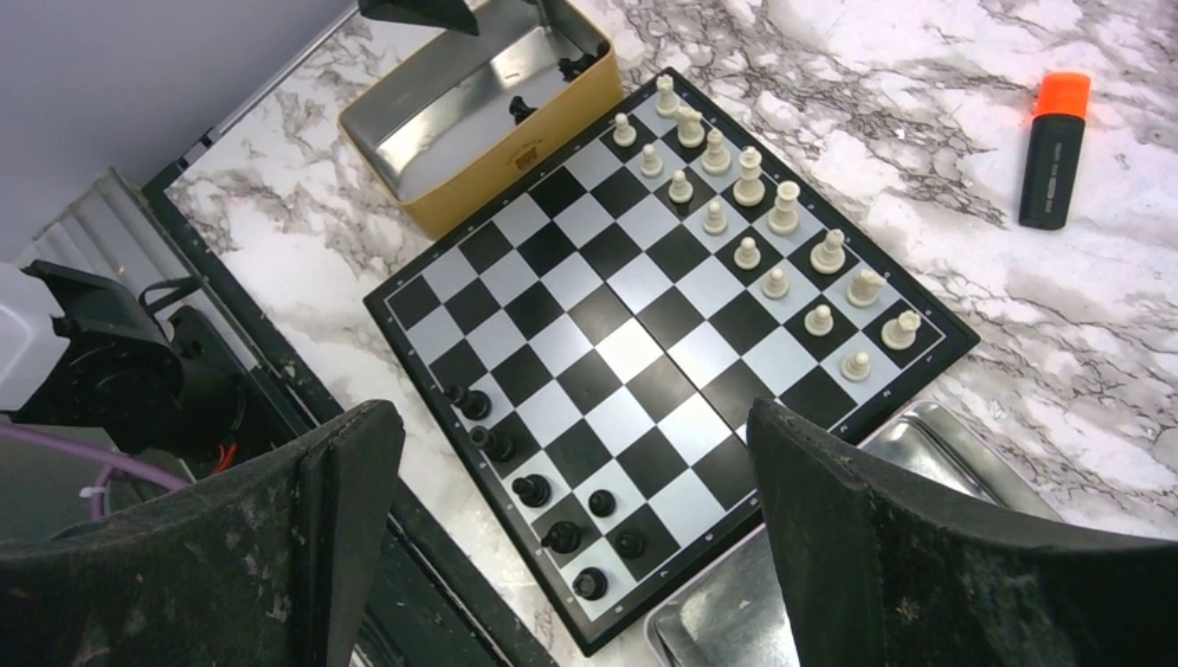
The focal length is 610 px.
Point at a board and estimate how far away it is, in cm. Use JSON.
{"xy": [582, 309], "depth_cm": 39.2}
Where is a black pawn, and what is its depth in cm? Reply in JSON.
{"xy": [529, 487], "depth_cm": 34.0}
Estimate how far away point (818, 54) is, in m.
0.438
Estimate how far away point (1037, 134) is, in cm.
37.2
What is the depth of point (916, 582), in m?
0.071
